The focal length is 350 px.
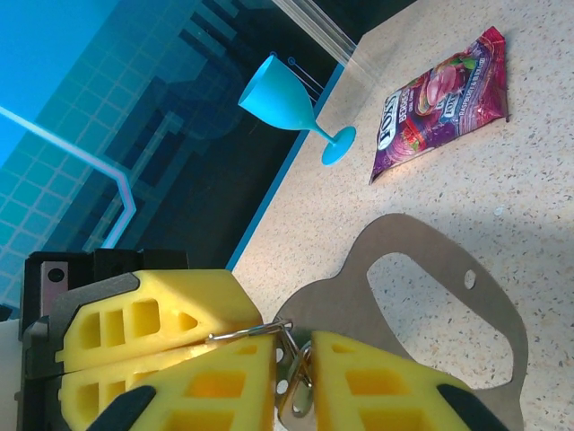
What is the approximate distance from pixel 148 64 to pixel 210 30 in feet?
0.47

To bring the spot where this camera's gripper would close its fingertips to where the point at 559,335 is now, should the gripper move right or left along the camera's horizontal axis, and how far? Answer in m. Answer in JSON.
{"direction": "right", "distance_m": 0.155}

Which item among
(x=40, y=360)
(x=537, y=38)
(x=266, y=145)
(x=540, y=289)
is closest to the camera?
(x=40, y=360)

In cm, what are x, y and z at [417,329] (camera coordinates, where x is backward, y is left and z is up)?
(-27.8, -10.3, -8.7)

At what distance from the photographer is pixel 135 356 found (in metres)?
0.10

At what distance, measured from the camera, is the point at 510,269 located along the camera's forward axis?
24.3 cm

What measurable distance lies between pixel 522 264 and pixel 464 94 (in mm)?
180

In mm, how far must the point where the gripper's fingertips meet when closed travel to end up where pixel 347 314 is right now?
273

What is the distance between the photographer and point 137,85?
25.20 inches

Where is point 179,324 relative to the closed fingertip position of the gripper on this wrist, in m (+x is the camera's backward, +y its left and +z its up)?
(-0.003, 0.031, 0.006)

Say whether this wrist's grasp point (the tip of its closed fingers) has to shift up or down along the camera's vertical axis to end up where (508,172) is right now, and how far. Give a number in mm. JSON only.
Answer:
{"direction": "up", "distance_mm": 72}

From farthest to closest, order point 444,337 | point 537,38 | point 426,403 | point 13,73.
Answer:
point 13,73
point 537,38
point 444,337
point 426,403

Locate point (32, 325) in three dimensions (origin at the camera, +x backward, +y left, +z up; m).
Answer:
(-0.122, 0.090, -0.037)

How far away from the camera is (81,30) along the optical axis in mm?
596

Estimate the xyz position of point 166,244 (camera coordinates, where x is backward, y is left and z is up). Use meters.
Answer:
(-0.677, 0.236, -0.049)

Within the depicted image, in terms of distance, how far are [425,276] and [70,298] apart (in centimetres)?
26.5

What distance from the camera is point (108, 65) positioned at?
61.7 centimetres

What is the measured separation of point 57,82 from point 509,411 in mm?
729

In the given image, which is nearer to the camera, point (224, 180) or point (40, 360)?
point (40, 360)

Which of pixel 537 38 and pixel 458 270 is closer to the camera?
pixel 458 270

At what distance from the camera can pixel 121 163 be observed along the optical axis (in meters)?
0.64

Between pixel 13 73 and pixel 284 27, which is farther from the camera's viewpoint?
pixel 284 27

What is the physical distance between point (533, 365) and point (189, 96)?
66.8 centimetres

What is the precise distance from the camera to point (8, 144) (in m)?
0.56

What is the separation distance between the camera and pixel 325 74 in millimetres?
814

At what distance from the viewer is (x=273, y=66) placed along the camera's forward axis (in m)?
0.47

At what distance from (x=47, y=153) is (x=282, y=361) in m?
0.65
